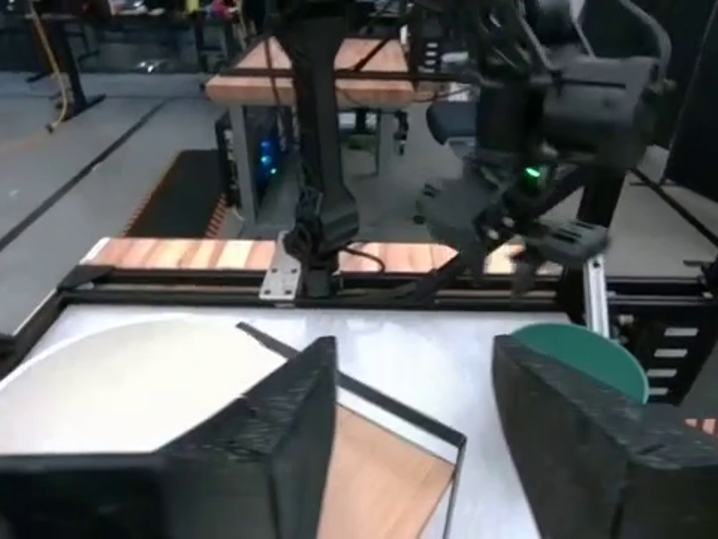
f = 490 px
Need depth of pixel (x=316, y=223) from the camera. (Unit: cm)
63.4cm
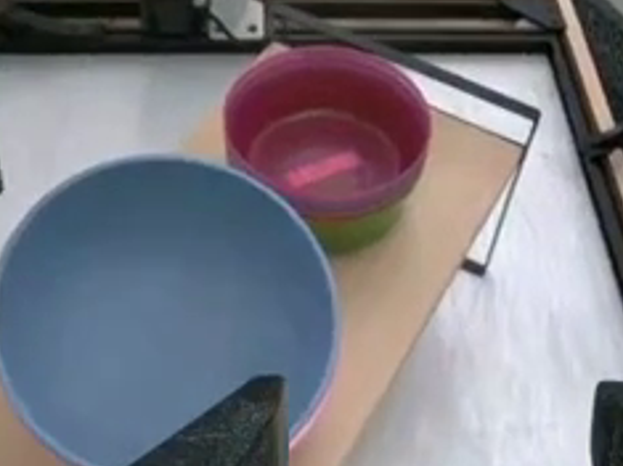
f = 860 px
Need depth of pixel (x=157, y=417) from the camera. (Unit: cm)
38.9cm
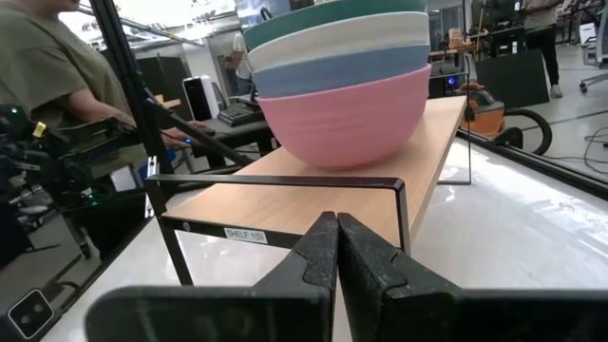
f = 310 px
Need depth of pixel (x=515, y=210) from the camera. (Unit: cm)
43.8cm
